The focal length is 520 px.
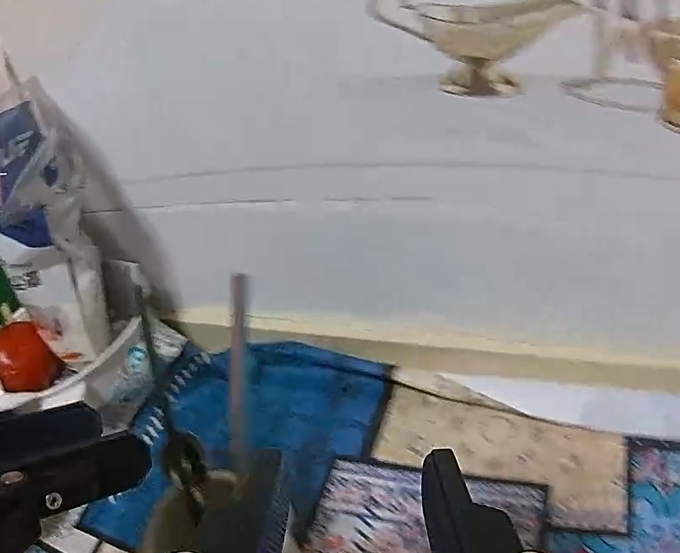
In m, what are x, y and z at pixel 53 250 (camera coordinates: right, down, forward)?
(-0.222, -0.026, 0.365)

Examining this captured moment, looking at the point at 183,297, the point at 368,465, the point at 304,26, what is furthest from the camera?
the point at 183,297

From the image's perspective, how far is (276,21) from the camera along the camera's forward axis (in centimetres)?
33.3

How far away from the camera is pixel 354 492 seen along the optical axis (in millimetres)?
383

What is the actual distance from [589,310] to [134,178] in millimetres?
417

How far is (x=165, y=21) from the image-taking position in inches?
14.01

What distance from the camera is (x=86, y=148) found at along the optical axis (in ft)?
1.503

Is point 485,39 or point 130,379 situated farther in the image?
point 130,379

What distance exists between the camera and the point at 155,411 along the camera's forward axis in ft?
1.576

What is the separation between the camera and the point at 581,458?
14.34 inches

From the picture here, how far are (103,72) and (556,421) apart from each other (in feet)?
1.590

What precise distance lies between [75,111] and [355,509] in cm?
43.0

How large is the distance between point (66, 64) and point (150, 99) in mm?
101

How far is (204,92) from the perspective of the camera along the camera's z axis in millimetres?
387

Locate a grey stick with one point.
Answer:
(238, 370)

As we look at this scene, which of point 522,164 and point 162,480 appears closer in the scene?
point 522,164

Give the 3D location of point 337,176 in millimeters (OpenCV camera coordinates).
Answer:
(-2, -76, 395)

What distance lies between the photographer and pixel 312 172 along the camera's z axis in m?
0.400
